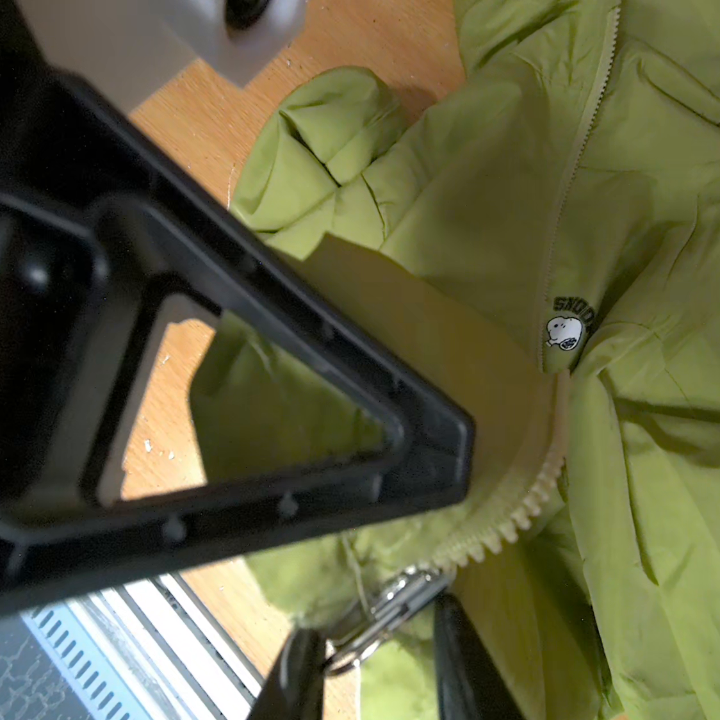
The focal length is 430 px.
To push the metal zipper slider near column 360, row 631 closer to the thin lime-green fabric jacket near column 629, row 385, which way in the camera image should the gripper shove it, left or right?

right

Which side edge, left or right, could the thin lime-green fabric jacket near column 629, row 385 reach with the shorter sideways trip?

right

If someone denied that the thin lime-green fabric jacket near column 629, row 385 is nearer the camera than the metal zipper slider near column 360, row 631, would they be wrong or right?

right

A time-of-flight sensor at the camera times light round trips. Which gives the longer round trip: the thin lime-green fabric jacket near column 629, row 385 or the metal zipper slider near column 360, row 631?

the thin lime-green fabric jacket

